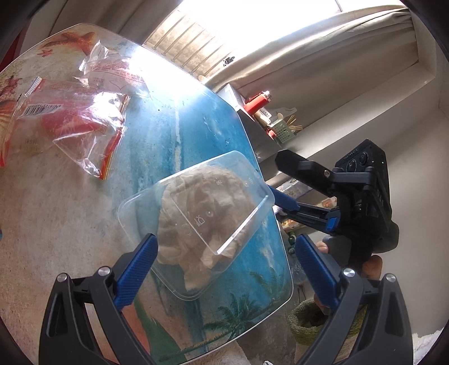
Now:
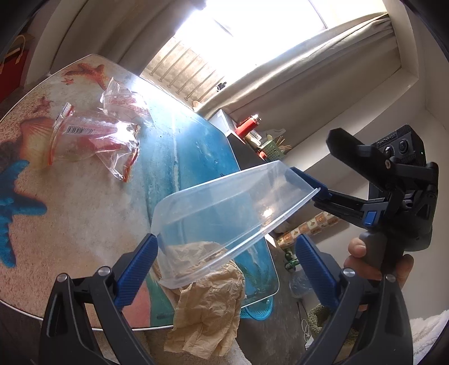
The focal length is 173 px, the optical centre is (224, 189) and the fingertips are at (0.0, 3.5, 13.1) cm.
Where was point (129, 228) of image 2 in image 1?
[110, 250]
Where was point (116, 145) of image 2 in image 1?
[92, 125]
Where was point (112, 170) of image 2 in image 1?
[82, 163]
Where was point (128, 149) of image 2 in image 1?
[111, 129]
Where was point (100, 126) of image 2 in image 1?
[71, 100]
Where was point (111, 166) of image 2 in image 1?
[83, 156]
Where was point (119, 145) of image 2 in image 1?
[96, 124]
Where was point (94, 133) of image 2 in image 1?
[60, 110]
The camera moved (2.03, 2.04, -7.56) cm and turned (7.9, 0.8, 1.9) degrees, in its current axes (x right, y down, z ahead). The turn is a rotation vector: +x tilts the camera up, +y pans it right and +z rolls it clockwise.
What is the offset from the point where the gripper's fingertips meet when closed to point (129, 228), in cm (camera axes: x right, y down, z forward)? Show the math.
In image 1: (110, 250)
Lens distortion: too large to triangulate
Depth by eye ≈ 17.7 cm
Right of the camera ≈ -11.2 cm
Down from the camera ≈ 4.7 cm
From the fingertips = (right, down, depth) - fingertips = (-11.2, 4.7, 17.7) - (0.0, 3.5, 13.1) = (-11.2, 1.2, 4.6) cm
Between the fingers? no
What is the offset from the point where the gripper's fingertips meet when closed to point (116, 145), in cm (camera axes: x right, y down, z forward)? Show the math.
In image 1: (92, 125)
Lens distortion: too large to triangulate
Depth by eye ≈ 19.1 cm
Right of the camera ≈ -14.2 cm
Down from the camera ≈ -5.7 cm
From the fingertips = (right, down, depth) - fingertips = (-14.2, -5.7, 19.1) - (0.0, 3.5, 13.1) = (-14.2, -9.2, 6.0) cm
Between the fingers? no
